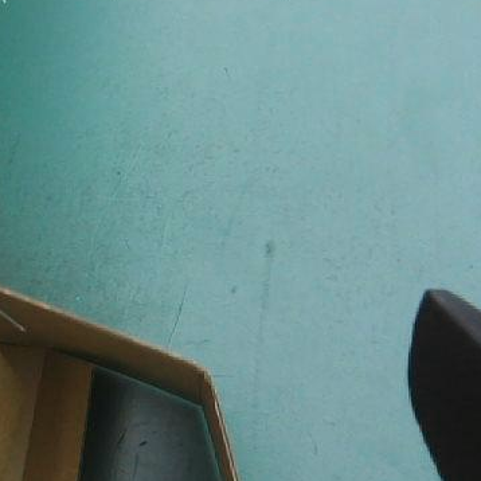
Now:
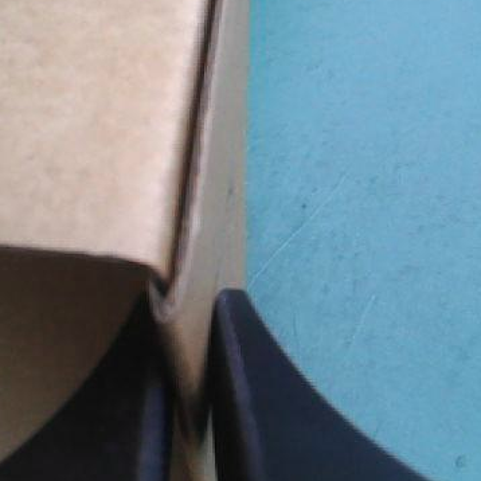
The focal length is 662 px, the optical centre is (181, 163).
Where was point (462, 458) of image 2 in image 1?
[235, 287]
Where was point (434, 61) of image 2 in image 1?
[179, 64]
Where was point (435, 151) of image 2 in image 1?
[190, 119]
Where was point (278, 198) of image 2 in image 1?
[102, 172]
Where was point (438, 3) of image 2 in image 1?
[175, 27]
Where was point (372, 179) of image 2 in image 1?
[156, 145]
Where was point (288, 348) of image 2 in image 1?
[126, 258]
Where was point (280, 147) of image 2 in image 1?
[96, 140]
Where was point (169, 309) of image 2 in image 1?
moved
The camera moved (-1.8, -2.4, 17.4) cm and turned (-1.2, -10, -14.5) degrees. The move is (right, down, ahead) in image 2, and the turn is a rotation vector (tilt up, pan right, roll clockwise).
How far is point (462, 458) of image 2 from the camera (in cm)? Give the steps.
Same point in image 1: (235, 287)
Lens distortion: small
With the camera's turn undone = (235, 287) rotated by (1.2, 10, 14.5) degrees = (320, 300)
Parallax in y = 300 - 458 = -158 px
Pixels from centre = 300 - 163 = 137 px
Depth = (focal length · move down - pixels from centre · move ahead) / parallax = (662 · (-2.4) - 137 · 17.4) / (-158) = (-1588.8 - 2383.8) / (-158) = -3972.6 / (-158) = 25.1 cm
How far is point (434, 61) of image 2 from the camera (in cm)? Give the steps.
Same point in image 1: (179, 64)
Lens distortion: small
With the camera's turn undone = (179, 64) rotated by (1.2, 10, 14.5) degrees = (322, 65)
Parallax in x = 322 - 434 = -112 px
Pixels from centre = 322 - 181 = 141 px
Depth = (focal length · move right - pixels from centre · move ahead) / parallax = (662 · (-1.8) - 141 · 17.4) / (-112) = (-1191.6 - 2453.4) / (-112) = -3645 / (-112) = 32.5 cm
